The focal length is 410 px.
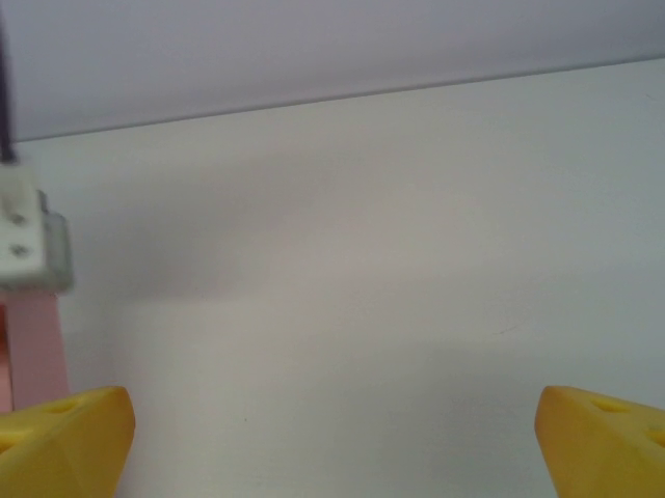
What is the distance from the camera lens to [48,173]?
58.8 centimetres

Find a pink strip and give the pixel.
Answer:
(33,348)

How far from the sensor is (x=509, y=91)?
48.9 centimetres

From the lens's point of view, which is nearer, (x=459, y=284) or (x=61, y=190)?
(x=459, y=284)

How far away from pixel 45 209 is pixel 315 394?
198 millimetres

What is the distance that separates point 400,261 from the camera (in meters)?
0.338

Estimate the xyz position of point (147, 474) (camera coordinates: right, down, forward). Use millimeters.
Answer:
(-121, 146, 258)

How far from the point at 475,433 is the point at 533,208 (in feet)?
0.670

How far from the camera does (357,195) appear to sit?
1.342 feet

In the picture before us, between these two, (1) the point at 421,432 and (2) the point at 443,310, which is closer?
(1) the point at 421,432

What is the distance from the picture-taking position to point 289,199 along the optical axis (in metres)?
0.428

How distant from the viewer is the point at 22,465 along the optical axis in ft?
0.204

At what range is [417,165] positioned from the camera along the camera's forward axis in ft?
1.390

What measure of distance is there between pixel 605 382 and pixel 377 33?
49.7 cm

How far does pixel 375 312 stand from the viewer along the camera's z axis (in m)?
0.309

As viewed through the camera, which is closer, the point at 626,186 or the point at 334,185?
the point at 626,186

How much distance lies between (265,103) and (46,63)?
37.0 cm

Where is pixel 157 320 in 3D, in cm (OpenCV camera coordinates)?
(-15.3, 6.2, 34.8)
